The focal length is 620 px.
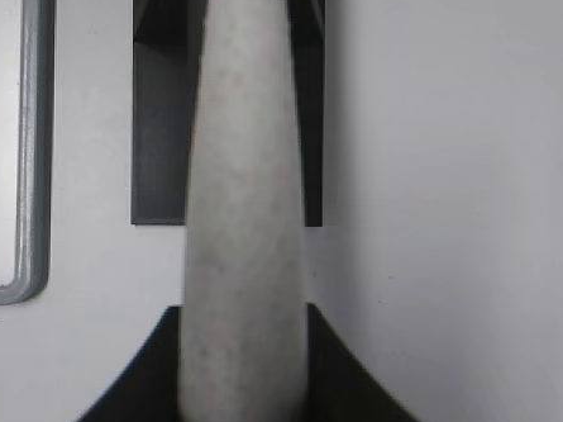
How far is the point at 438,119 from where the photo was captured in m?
0.264

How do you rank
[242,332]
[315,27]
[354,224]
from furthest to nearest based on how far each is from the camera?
[354,224]
[315,27]
[242,332]

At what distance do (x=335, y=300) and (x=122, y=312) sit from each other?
3.50 inches

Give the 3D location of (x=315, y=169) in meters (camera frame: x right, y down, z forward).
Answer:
(0.014, -0.017, 0.257)

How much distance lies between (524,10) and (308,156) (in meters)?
0.109

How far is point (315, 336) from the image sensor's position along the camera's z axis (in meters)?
0.102

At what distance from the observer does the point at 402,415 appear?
82 mm

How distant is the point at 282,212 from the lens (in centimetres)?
8.7

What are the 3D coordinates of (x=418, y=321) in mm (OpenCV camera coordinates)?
(57, 46, 263)

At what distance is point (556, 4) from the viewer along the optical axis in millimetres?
269

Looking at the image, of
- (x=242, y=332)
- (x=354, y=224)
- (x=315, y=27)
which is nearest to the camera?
(x=242, y=332)

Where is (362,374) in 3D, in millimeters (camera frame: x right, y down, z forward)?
(12, 24, 92)

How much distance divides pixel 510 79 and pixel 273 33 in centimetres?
20.3

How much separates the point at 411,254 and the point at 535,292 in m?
0.055

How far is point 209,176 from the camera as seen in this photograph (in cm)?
8.7

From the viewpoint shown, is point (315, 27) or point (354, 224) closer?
point (315, 27)

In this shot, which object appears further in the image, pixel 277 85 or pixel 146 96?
pixel 146 96

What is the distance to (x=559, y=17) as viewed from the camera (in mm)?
269

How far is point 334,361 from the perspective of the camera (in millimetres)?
95

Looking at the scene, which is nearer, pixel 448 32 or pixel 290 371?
pixel 290 371

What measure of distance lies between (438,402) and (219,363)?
0.670 ft

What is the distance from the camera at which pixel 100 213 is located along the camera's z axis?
0.251m

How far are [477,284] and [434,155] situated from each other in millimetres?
57
